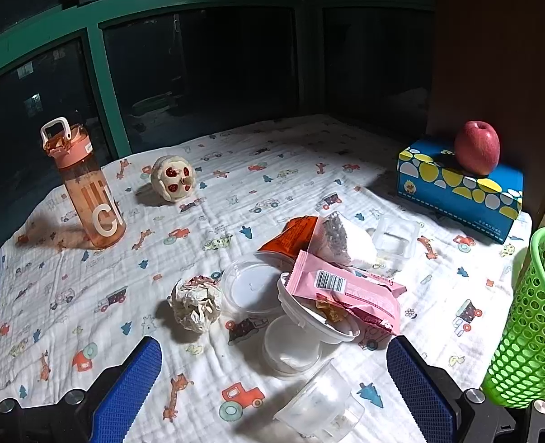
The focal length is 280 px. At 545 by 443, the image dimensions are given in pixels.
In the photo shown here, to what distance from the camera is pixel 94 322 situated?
297mm

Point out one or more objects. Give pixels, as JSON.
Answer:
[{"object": "tipped clear cup", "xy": [320, 404]}]

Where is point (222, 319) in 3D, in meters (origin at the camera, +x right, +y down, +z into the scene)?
(-0.056, 0.108, 0.292)

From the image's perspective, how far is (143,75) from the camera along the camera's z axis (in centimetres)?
55.4

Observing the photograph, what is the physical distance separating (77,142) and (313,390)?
432mm

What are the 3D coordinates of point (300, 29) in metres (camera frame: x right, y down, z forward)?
(0.089, -0.622, 0.736)

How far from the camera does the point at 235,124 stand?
0.782 metres

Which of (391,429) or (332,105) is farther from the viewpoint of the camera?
(332,105)

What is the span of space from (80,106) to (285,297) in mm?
616

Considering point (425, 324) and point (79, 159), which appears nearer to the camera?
point (425, 324)

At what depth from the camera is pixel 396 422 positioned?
0.580ft

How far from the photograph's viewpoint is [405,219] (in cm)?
41.0

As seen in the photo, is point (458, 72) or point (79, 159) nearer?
point (79, 159)

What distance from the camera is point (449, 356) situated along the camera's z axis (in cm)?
21.9

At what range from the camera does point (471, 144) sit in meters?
0.329

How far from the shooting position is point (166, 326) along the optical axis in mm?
290

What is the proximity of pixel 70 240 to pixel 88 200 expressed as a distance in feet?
0.521

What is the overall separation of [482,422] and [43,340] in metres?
0.456
